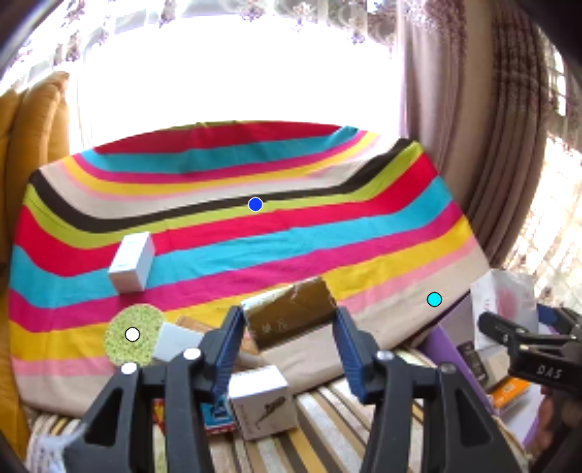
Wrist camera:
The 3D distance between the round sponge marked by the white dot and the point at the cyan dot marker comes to 0.356 meters.
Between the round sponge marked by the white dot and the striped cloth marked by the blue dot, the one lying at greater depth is the striped cloth.
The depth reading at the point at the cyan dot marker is 0.249 meters.
